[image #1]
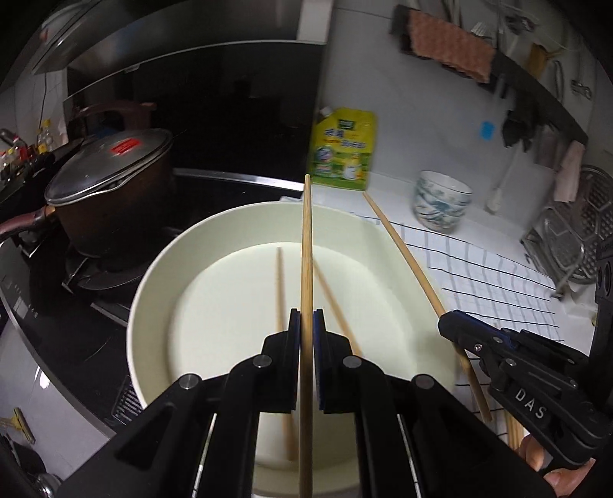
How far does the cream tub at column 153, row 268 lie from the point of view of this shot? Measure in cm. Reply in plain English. It's about 18.2 centimetres away.
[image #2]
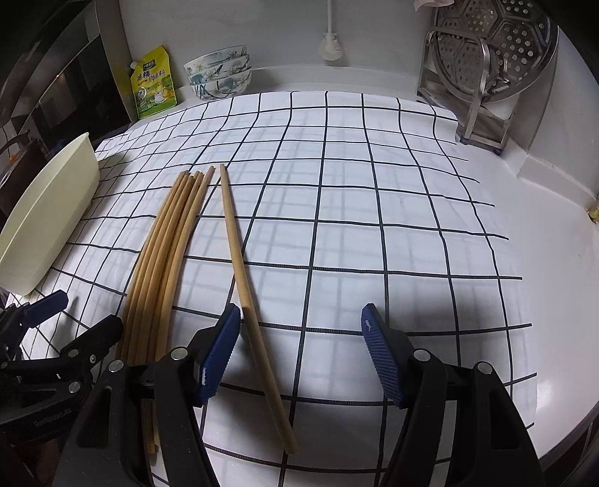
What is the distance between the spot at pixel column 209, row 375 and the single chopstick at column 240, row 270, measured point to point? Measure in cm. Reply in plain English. I'd say 7.9 centimetres.
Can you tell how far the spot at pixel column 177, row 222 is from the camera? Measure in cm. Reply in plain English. Approximately 17.0 centimetres.
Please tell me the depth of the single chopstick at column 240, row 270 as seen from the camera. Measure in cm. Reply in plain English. 14.0 centimetres, roughly.
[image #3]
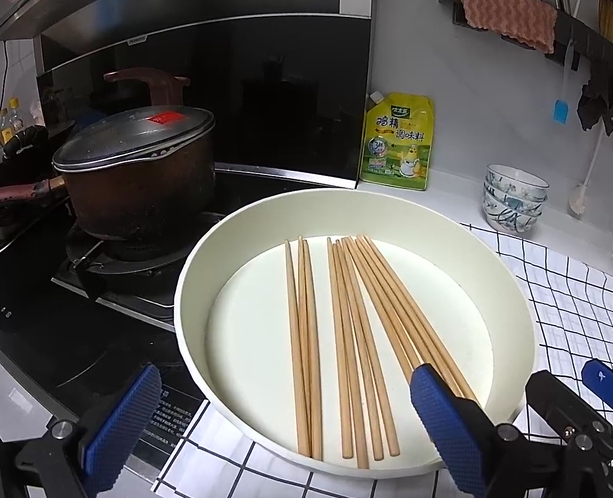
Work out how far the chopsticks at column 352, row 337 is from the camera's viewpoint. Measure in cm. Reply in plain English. The camera is 24.9 centimetres from the chopsticks at column 352, row 337.
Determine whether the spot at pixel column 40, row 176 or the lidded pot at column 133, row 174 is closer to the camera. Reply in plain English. The lidded pot at column 133, row 174 is closest.
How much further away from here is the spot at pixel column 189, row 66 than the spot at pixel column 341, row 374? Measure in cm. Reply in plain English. About 26.2 centimetres.
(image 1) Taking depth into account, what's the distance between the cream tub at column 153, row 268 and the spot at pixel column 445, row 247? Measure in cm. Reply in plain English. approx 43.6 centimetres
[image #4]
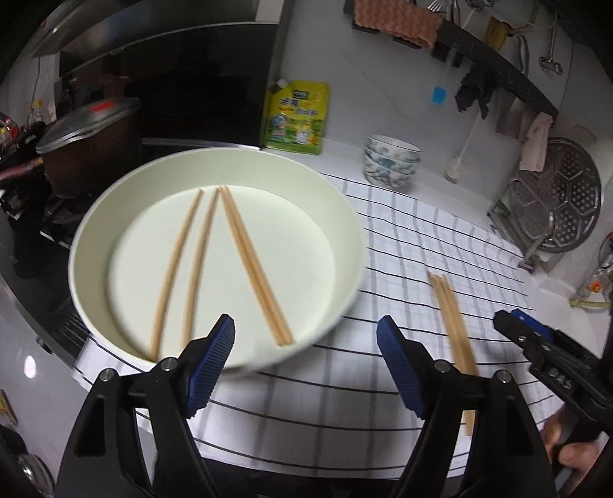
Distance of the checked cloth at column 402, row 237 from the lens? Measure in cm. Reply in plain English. It's 35.9 centimetres away.
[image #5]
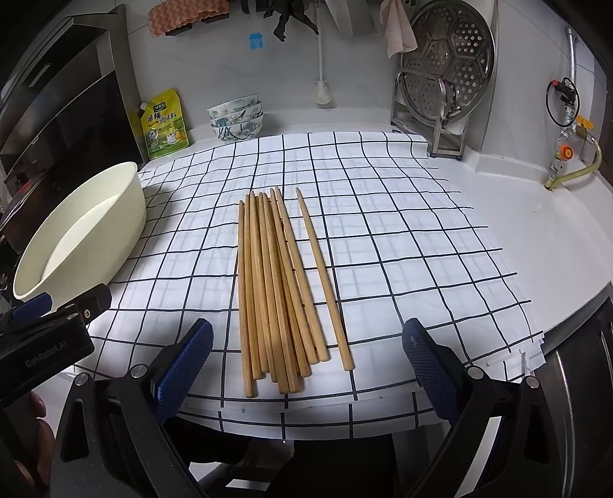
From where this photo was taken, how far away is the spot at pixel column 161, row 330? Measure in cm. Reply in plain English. It's 17.7 centimetres away.
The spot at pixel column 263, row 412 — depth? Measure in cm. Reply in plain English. About 13.7 centimetres from the camera.
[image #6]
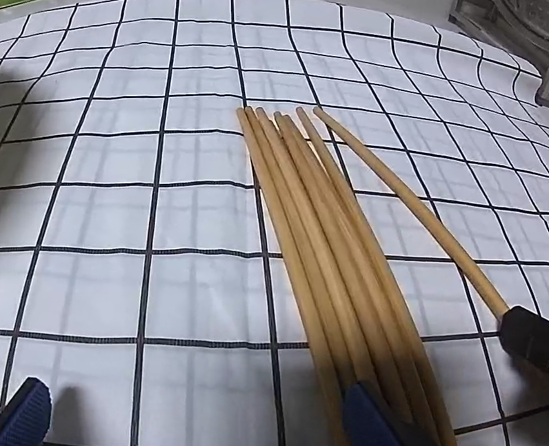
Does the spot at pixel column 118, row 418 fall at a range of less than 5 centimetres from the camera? No.
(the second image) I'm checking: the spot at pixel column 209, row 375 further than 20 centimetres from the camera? No.
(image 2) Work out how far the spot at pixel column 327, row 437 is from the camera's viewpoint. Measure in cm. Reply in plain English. Looks like 8.6 centimetres.
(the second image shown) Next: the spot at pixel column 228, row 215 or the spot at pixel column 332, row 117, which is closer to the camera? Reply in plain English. the spot at pixel column 228, row 215
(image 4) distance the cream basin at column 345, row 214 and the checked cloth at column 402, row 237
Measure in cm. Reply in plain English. Around 16.2 centimetres, point to point.
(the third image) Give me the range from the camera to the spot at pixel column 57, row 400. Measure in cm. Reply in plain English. Looks like 19.1 centimetres.
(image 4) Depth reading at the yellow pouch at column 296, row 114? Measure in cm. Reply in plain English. About 45.7 centimetres.
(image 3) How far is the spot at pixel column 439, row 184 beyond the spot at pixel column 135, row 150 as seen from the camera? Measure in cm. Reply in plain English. by 32.4 centimetres
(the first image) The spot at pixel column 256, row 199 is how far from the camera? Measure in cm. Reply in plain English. The camera is 42.9 centimetres from the spot at pixel column 256, row 199.
